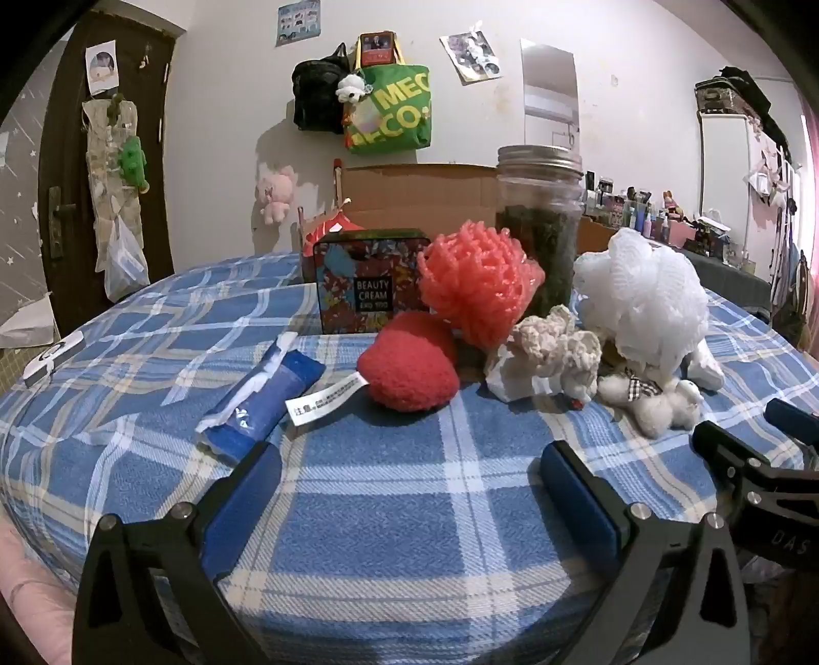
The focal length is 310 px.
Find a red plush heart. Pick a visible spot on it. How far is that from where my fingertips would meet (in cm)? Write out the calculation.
Where the fingertips would meet: pixel (409, 437), depth: about 13.1 cm
Red plush heart: pixel (410, 366), depth: about 12.6 cm
Forward = object depth - fingertip depth = 12.6 - 13.1 = -0.5 cm
Right of the fingertips: about 0.0 cm
Down from the fingertips: about -3.0 cm
Total distance = sqrt(forward^2 + right^2 + down^2) = sqrt((-0.5)^2 + 0.0^2 + (-3.0)^2) = 3.0 cm
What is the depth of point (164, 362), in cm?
17.0
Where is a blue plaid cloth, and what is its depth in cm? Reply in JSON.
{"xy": [389, 512], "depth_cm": 9.1}
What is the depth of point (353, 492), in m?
0.098
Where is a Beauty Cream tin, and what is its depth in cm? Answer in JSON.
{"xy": [371, 282], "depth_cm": 17.9}
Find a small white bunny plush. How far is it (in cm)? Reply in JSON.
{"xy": [649, 399], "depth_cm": 11.8}
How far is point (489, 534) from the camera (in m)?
0.082
